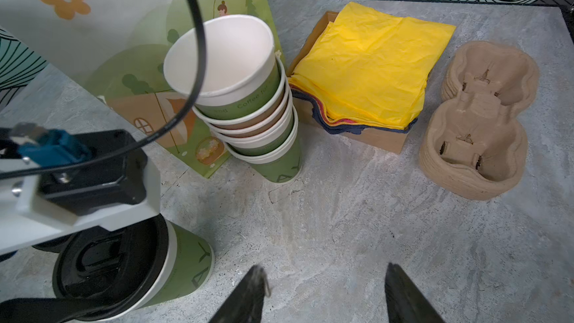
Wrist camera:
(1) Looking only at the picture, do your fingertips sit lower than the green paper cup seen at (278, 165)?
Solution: Yes.
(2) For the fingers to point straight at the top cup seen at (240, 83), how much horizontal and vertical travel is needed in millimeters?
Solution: Left by 58 millimeters, up by 56 millimeters.
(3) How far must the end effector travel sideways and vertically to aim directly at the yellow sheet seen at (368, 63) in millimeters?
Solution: Right by 78 millimeters, up by 41 millimeters.
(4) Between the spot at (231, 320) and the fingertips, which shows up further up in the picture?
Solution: The fingertips.
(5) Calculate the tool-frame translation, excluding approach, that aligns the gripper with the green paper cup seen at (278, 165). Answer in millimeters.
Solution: Left by 53 millimeters, down by 48 millimeters.
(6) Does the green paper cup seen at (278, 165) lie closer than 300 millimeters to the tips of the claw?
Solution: Yes.
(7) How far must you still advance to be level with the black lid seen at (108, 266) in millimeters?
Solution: Around 58 millimeters.
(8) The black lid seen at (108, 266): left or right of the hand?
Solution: Left.
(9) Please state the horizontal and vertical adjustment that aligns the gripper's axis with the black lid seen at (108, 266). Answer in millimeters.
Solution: Left by 173 millimeters, down by 71 millimeters.
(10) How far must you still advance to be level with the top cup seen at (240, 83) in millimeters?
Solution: Around 99 millimeters.
